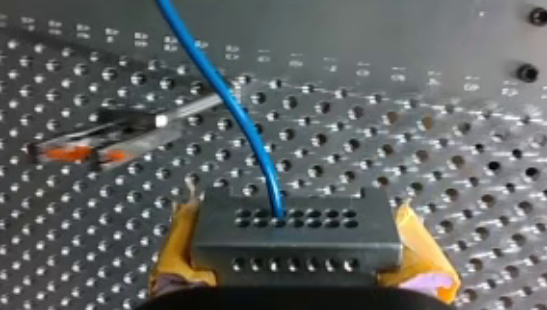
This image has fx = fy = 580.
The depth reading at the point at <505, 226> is 13 in.
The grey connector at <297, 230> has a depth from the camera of 5 in.
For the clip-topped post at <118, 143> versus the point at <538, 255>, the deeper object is the point at <538, 255>.
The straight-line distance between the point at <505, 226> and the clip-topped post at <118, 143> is 9 in.
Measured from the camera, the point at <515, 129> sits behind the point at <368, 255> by 8 in.
